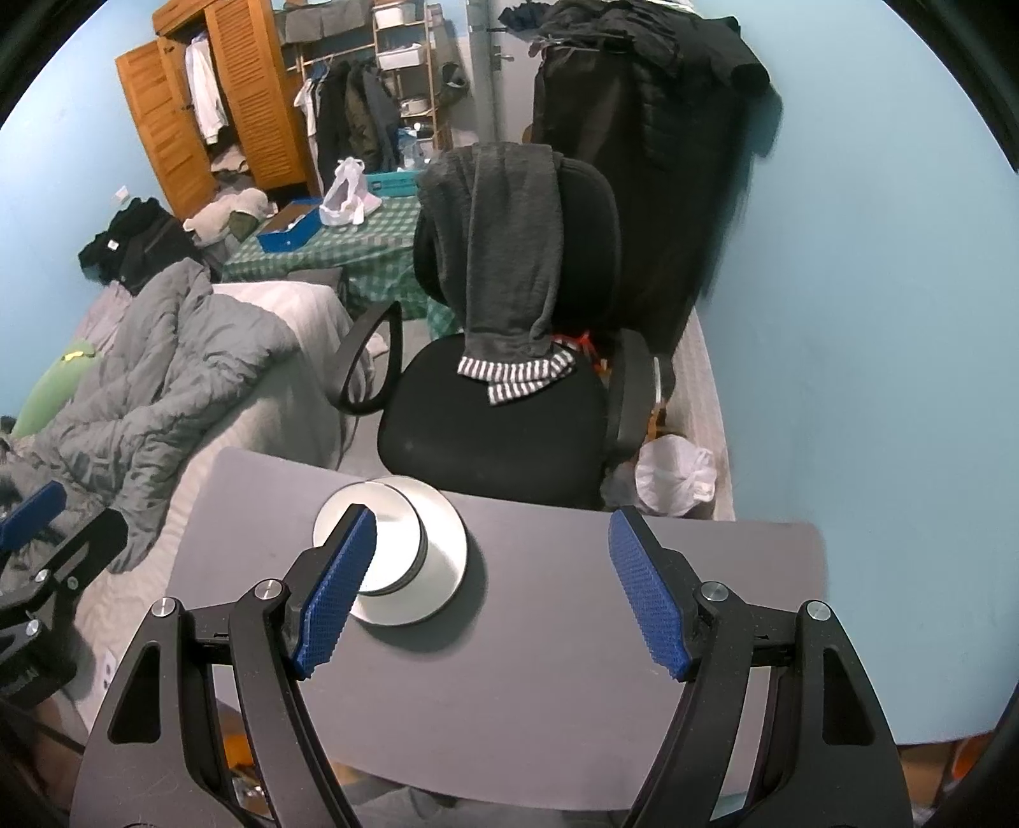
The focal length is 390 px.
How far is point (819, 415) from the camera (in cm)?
45.6
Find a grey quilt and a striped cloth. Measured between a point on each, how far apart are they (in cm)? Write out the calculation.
Grey quilt: at (189, 355), depth ≈ 93.8 cm
Striped cloth: at (511, 381), depth ≈ 83.7 cm
Offset in the image plane ≈ 99.1 cm
Depth offset = 93.8 - 83.7 = 10.1 cm
Total distance = √(offset in the image plane² + depth offset²) = √(99.1² + 10.1²) = 99.6 cm
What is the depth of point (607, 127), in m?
0.660
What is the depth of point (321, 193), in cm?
176.5
